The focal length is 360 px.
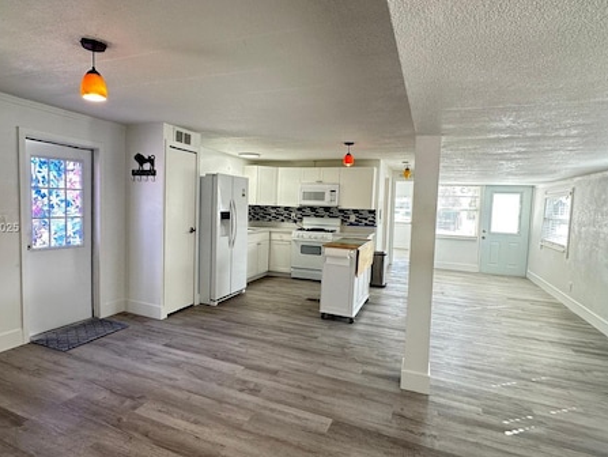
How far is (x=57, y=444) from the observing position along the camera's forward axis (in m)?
2.07

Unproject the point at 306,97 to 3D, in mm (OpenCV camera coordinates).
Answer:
(12, -1091, 2969)

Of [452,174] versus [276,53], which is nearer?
[276,53]

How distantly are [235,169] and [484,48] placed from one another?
5.97 meters

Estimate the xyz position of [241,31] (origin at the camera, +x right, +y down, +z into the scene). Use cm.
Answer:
(-33, -103, 185)

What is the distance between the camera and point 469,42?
1.30 meters

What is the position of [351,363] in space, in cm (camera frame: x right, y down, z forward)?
(44, 128, 341)

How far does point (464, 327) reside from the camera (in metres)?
4.71

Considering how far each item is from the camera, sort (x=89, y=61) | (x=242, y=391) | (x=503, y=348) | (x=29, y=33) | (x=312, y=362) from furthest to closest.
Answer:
(x=503, y=348), (x=312, y=362), (x=242, y=391), (x=89, y=61), (x=29, y=33)

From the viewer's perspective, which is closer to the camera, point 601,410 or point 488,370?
point 601,410

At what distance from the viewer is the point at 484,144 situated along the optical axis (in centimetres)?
342

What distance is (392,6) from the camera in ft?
3.54

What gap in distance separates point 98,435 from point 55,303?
220 centimetres

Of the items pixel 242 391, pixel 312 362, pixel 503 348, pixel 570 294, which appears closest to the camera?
pixel 242 391

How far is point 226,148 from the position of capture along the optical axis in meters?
5.93

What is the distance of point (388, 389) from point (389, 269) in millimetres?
5324

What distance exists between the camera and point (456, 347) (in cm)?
401

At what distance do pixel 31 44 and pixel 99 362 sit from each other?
256 centimetres

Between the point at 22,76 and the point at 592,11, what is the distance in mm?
3417

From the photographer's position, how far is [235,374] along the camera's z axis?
3038 mm

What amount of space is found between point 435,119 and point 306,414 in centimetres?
222

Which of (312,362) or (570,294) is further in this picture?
(570,294)

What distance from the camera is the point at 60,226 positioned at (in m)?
3.78
